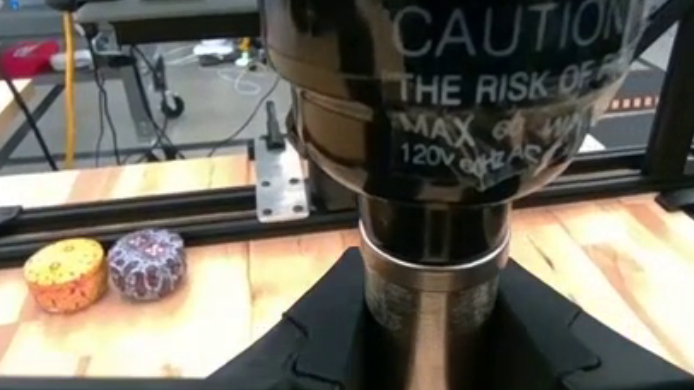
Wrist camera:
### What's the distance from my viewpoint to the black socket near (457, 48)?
5.3 cm.

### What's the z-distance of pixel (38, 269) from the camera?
37.0 cm.

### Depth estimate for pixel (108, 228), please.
42.3 cm.

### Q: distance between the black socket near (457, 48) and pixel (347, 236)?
38.3 cm.

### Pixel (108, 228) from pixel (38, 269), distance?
6.3 cm.

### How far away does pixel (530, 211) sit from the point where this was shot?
45.6 cm.

